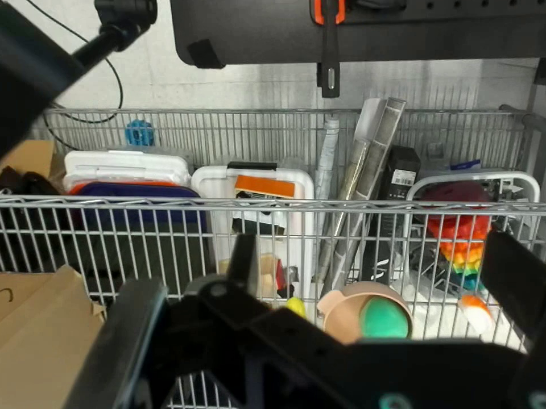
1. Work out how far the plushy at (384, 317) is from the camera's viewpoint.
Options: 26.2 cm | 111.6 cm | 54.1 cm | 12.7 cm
54.1 cm
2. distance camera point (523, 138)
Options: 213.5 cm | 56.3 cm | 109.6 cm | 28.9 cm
109.6 cm
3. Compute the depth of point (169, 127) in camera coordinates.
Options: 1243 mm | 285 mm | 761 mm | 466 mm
1243 mm
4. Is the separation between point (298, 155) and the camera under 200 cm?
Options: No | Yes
Yes
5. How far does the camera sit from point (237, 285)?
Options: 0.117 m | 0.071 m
0.117 m
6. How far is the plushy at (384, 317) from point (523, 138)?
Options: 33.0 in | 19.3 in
33.0 in
